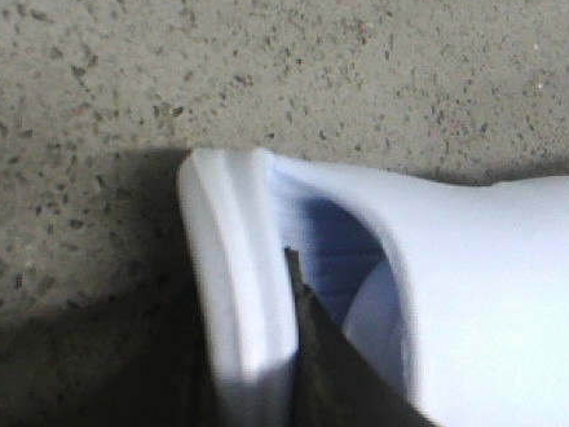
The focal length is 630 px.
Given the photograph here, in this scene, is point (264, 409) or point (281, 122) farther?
point (281, 122)

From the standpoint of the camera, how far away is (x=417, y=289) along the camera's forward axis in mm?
140

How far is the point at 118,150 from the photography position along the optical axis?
0.415 feet

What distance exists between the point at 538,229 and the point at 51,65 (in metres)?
0.132

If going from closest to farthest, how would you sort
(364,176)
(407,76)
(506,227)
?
1. (364,176)
2. (506,227)
3. (407,76)

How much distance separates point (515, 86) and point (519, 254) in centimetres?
10.4

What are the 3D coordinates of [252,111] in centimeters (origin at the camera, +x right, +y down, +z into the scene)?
(-0.8, -2.5, 15.3)

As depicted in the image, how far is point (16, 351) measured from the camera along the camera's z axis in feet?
0.351

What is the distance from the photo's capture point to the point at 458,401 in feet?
0.473

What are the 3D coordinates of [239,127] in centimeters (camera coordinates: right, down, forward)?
(-1.1, -2.0, 15.0)

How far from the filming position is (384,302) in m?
0.150

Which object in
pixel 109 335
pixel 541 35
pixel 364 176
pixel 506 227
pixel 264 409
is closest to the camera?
pixel 264 409

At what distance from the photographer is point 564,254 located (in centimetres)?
17.7

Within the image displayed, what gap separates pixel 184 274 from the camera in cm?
13.2

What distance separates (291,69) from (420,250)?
0.058 meters

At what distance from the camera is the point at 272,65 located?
0.528 feet

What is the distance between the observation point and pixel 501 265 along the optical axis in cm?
16.2

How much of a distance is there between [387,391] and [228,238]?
36 millimetres

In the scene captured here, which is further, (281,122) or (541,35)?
(541,35)

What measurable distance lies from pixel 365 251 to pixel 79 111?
7.5 cm

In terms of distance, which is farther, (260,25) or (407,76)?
(407,76)

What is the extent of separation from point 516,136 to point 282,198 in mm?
136

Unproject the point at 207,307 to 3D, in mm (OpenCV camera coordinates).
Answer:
(-12, 15, 103)
